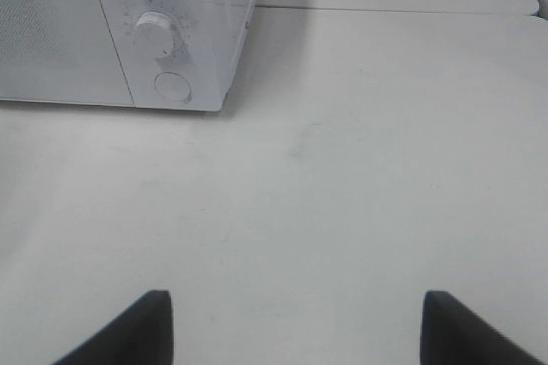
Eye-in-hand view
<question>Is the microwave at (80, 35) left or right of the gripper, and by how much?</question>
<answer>left by 0.196 m</answer>
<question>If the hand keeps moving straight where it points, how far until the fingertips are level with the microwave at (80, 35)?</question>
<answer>0.396 m</answer>
